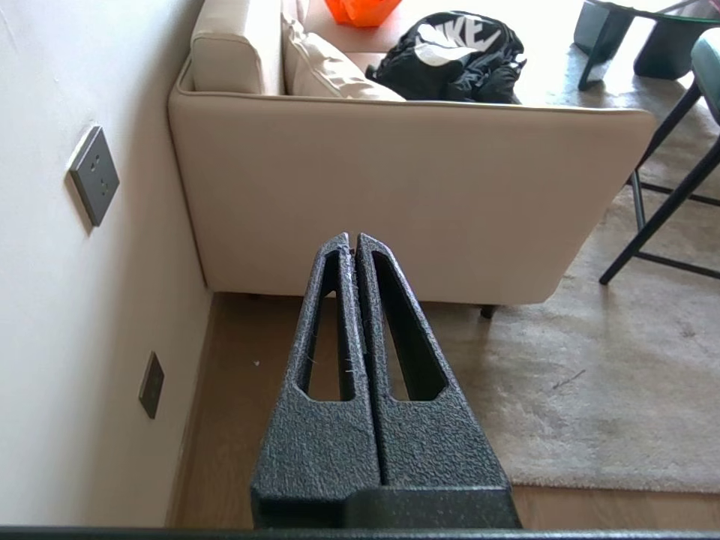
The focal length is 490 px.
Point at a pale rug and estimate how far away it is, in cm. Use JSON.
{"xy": [628, 388], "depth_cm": 121.8}
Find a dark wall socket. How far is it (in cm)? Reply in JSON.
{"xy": [151, 385], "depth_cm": 80.1}
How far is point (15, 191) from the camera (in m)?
0.41
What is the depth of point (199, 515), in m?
1.02
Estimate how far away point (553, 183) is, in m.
0.90
